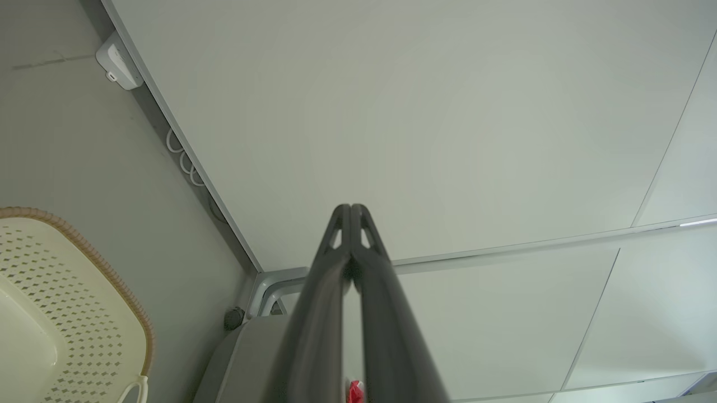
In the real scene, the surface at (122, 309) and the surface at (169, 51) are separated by 0.48 metres, point to point.
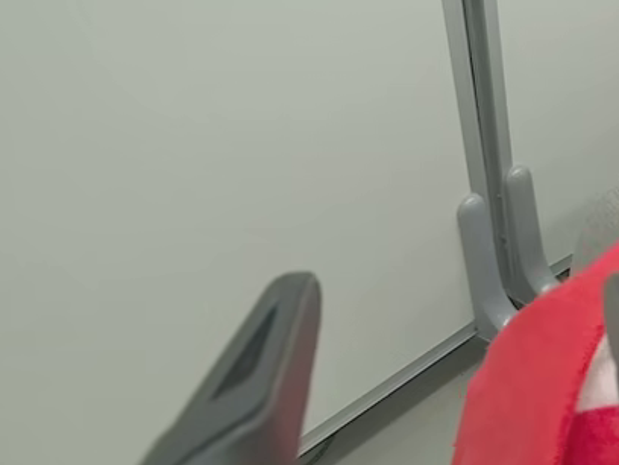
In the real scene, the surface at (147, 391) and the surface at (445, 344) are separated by 0.34 metres, point to point.
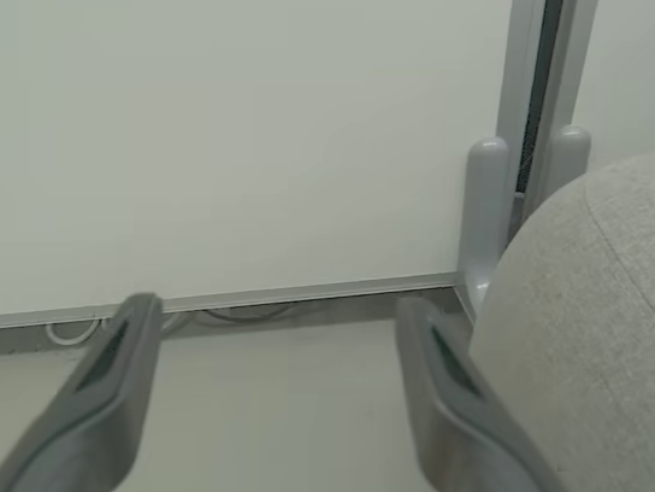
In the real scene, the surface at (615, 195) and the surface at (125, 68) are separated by 0.40 metres, point to point.
